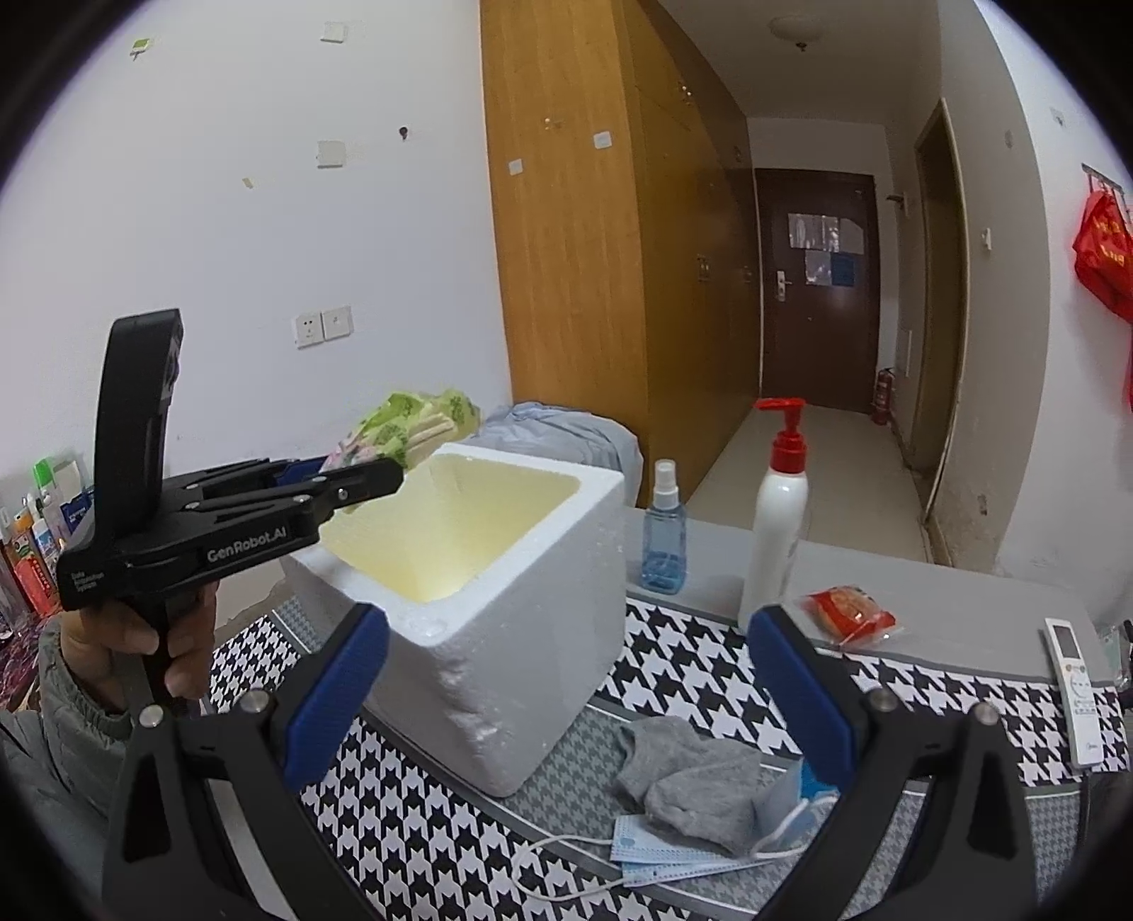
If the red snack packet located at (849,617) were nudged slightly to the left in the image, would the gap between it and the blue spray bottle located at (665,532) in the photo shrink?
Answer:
yes
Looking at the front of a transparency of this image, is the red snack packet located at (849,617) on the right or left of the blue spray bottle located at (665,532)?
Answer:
right
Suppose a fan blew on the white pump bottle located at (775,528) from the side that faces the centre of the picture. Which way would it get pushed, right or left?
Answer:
right
